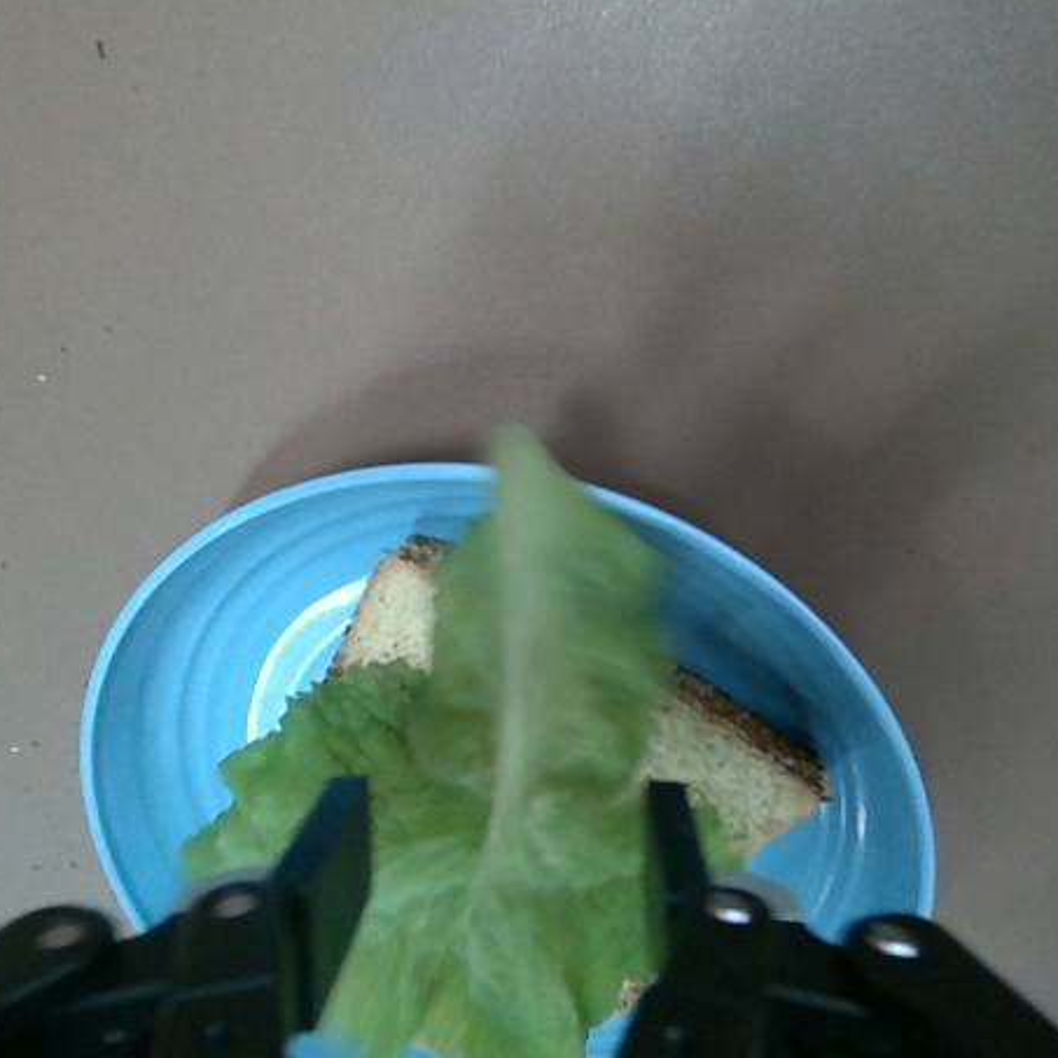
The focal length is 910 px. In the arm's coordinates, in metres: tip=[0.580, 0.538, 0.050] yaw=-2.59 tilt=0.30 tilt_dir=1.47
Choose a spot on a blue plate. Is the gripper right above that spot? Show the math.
Blue plate: pixel (169, 708)
Going straight down, the gripper lands at: (511, 830)
Error right in the image: about -0.093 m
Error up in the image: about -0.008 m (measured parallel to the ground, though from here the point appears above the landing spot)
Image right, in the arm's axes = (cos(yaw), sin(yaw)) = (cos(-2.59), sin(-2.59)) = (-0.852, -0.524)
Image up, in the arm's axes = (-sin(yaw), cos(yaw)) = (0.524, -0.852)
Move = error right * image right + error up * image up = -0.093 * (-0.852, -0.524) + (-0.008) * (0.524, -0.852) = (0.075, 0.056) m
New position = tip + move = (0.580, 0.538) + (0.075, 0.056) = (0.655, 0.594) m
Length of the move = sqrt(0.075^2 + 0.056^2) = 0.094 m
Lined up (within 0.02 m)? 0.094 >= 0.02, so no
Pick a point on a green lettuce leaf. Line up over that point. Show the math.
Green lettuce leaf: pixel (519, 732)
Going straight down, the gripper lands at: (511, 830)
Error right in the image: about 0.003 m
Error up in the image: about 0.024 m
Image right, in the arm's axes = (cos(yaw), sin(yaw)) = (cos(-2.59), sin(-2.59)) = (-0.852, -0.524)
Image up, in the arm's axes = (-sin(yaw), cos(yaw)) = (0.524, -0.852)
Move = error right * image right + error up * image up = 0.003 * (-0.852, -0.524) + 0.024 * (0.524, -0.852) = (0.010, -0.022) m
New position = tip + move = (0.580, 0.538) + (0.010, -0.022) = (0.590, 0.516) m
Length of the move = sqrt(0.010^2 + (-0.022)^2) = 0.024 m
Lined up to begin with (within 0.02 m)? 0.024 >= 0.02, so no
